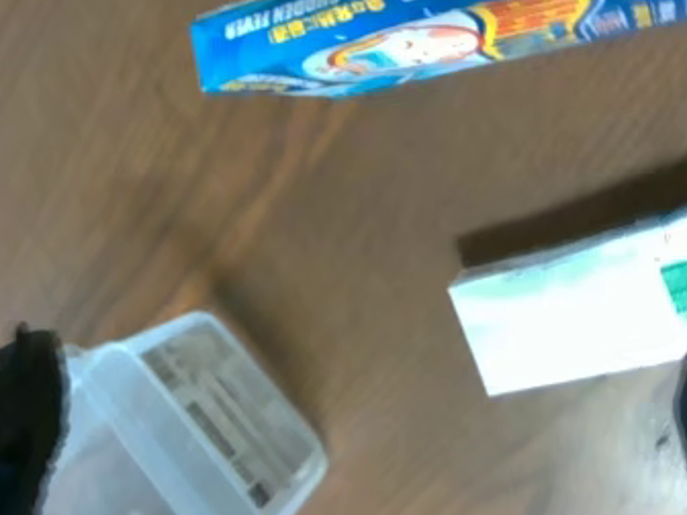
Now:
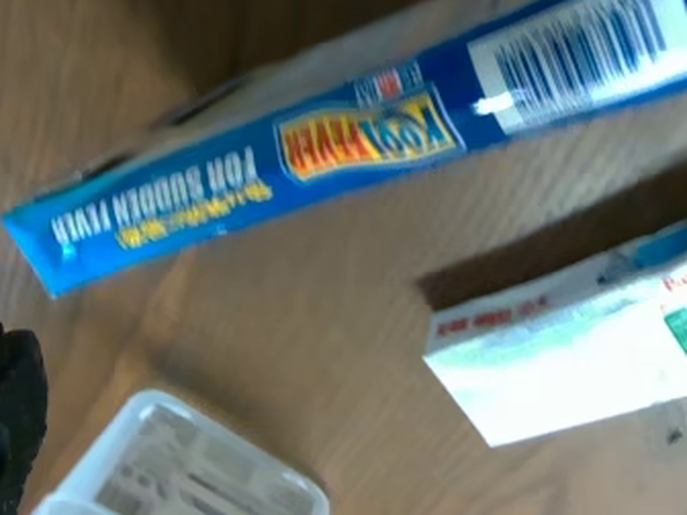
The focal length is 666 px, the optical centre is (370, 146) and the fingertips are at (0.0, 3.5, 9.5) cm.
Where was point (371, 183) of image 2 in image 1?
[451, 8]
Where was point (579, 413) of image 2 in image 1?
[574, 366]
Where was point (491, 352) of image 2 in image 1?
[507, 285]
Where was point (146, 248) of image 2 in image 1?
[286, 45]
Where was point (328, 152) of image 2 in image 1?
out of view
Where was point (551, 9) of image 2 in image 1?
out of view
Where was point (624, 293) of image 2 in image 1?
[627, 242]
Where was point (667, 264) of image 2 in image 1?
[666, 219]
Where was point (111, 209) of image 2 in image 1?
[271, 14]
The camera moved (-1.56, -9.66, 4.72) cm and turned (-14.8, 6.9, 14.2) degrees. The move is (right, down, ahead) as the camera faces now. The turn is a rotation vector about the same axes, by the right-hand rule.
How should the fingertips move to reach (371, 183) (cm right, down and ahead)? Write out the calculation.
Match in image 1: (451, 8)
Lens distortion: small
Corrected for the turn = (451, 8) rotated by (14.8, -6.9, -14.2) degrees = (312, -191)
Shift in y = -191 − 183 = -374 px
Pixels from centre = -191 − 146 = -337 px
Depth = (focal length × move down − pixels from centre × move ahead) / shift = (666 × (-9.66) − (-337) × 4.72) / (-374) = (-6433.56 − (-1590.64)) / (-374) = -4842.92 / (-374) = 12.9 cm
Right of the camera = (x − centre x) × depth / focal length = (371 − 370) × 12.9 / 666 = 0.0 cm
Down from the camera = (y − centre y) × depth / focal length = (183 − 146) × 12.9 / 666 = 0.7 cm
From the fingertips = (right, down, depth) − fingertips = (0.0, 0.7, 12.9) − (0.0, 3.5, 9.5) = (0.0, -2.8, 3.4) cm
Would closing now pinch that exact spot? no
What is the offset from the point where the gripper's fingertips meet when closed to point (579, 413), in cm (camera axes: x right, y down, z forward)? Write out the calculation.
Match in image 1: (574, 366)
Lens distortion: small
Corrected for the turn = (574, 366) rotated by (14.8, -6.9, -14.2) degrees = (507, 142)
Shift in y = 142 − 413 = -271 px
Pixels from centre = 142 − 146 = -4 px
Depth = (focal length × move down − pixels from centre × move ahead) / shift = (666 × (-9.66) − (-4) × 4.72) / (-271) = (-6433.56 − (-18.88)) / (-271) = -6414.68 / (-271) = 23.7 cm
Right of the camera = (x − centre x) × depth / focal length = (579 − 370) × 23.7 / 666 = 7.4 cm
Down from the camera = (y − centre y) × depth / focal length = (413 − 146) × 23.7 / 666 = 9.5 cm
From the fingertips = (right, down, depth) − fingertips = (7.4, 9.5, 23.7) − (0.0, 3.5, 9.5) = (7.4, 6.0, 14.2) cm
Would closing now pinch that exact spot? no
